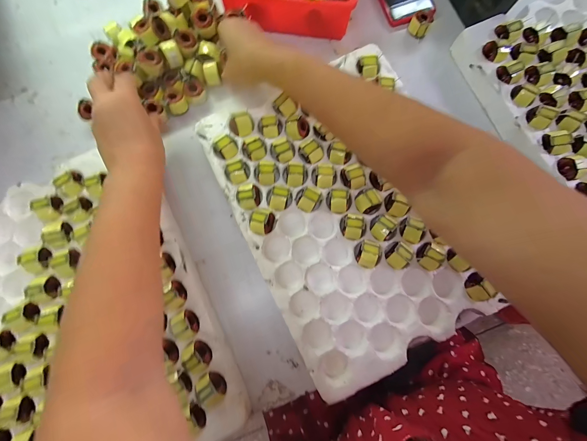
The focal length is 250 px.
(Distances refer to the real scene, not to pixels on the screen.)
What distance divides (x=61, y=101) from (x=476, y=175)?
546mm

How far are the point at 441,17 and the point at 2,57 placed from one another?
26.85 inches

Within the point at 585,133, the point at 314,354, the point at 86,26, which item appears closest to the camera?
the point at 314,354

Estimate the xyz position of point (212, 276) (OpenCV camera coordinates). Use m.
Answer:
(-0.110, 0.076, 0.339)

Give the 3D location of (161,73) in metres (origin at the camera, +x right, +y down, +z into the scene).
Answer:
(-0.187, -0.208, 0.350)

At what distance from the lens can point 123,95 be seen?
0.250m

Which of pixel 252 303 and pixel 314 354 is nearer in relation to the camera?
pixel 314 354

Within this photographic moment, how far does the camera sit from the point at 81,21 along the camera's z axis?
0.399 meters

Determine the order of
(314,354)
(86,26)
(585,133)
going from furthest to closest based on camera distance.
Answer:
(86,26) > (585,133) > (314,354)

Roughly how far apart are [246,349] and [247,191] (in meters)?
0.201

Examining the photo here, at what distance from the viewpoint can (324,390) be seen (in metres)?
0.280

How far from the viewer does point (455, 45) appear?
0.371 metres

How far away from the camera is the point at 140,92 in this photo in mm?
347

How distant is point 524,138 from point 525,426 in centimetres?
33.6

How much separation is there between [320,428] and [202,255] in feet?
1.037

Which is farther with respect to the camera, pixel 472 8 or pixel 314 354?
pixel 472 8

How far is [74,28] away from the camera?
1.298ft

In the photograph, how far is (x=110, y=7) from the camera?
408 millimetres

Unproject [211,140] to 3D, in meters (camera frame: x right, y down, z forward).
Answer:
(-0.109, -0.107, 0.330)

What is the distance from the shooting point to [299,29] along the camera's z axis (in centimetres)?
37.2

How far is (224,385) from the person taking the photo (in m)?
0.284

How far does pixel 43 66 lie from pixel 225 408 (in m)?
0.554
